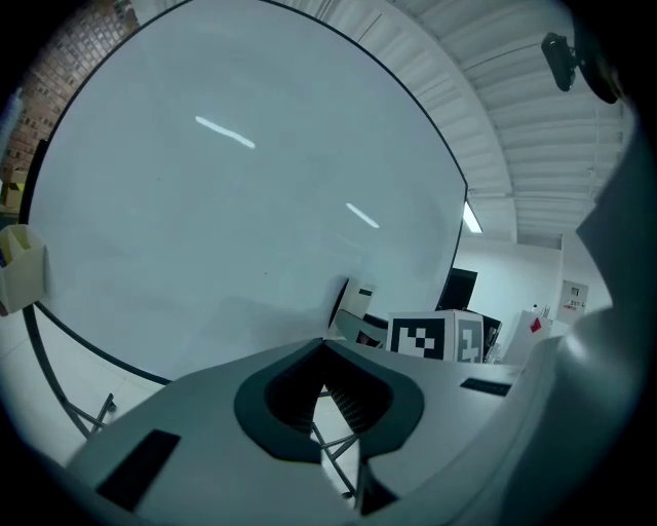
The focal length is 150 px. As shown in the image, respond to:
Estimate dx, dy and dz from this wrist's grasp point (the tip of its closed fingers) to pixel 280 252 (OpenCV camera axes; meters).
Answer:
(-0.076, -0.061, 0.124)

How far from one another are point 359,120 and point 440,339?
380mm

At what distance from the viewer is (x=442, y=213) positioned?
17.28 inches

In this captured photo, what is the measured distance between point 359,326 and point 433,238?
1.299 feet

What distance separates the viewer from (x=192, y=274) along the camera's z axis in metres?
0.182

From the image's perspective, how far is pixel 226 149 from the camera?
0.566ft

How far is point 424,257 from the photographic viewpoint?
1.358ft

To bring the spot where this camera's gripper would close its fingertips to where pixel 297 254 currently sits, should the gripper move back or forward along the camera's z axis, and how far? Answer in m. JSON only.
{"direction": "forward", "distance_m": 0.136}

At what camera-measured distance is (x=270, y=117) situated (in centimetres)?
18.7

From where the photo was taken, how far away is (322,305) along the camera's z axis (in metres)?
0.283

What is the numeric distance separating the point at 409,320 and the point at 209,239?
263 millimetres

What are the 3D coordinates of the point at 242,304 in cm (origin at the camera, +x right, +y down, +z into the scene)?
(-12.8, 7.4, 21.9)

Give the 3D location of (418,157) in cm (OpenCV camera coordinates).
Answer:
(25.6, -27.3, 34.5)

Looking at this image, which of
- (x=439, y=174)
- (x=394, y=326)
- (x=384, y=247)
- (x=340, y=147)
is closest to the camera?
(x=394, y=326)

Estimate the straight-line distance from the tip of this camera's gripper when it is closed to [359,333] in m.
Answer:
0.112

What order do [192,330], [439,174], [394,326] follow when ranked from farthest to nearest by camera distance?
[439,174], [192,330], [394,326]

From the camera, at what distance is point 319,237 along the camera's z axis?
25.8 cm

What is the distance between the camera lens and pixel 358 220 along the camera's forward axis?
0.287 m

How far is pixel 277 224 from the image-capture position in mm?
225

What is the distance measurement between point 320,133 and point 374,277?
0.302 m

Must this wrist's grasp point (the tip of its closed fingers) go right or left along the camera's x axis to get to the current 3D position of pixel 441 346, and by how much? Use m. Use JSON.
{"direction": "right", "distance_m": 0.089}

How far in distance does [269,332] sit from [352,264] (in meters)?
0.196

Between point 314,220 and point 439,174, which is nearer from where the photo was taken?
point 314,220

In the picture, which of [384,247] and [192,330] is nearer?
[192,330]

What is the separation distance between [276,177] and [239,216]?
0.260 feet

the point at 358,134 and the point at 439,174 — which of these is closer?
the point at 358,134

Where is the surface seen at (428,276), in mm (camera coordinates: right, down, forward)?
(335, 64, 446)
